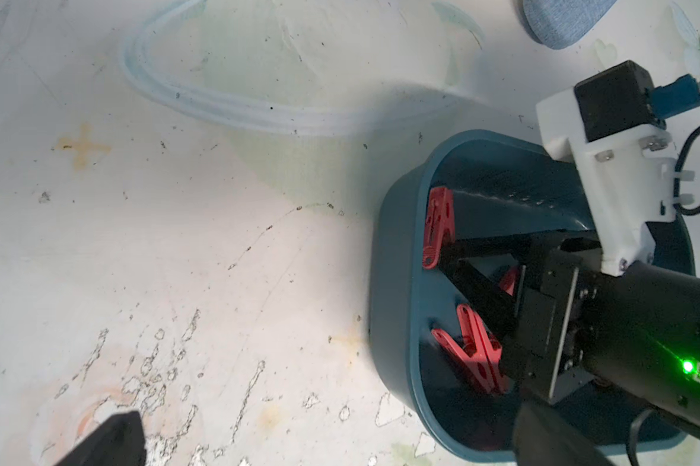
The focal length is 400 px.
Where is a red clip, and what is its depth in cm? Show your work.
Position in the image: (442, 220)
Opposite edges: (436, 264), (444, 187)
Apparent span = sqrt((444 - 436)**2 + (264 - 187)**2) = 77 px
Real span ~ 4.9 cm
Distance = focal length * real span / apparent span = 400 * 4.9 / 77 = 25.5 cm
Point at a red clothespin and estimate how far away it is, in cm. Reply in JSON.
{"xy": [481, 351], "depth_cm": 27.1}
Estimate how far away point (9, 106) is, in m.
0.201
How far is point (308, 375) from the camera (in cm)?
23.9
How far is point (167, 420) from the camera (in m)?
0.208
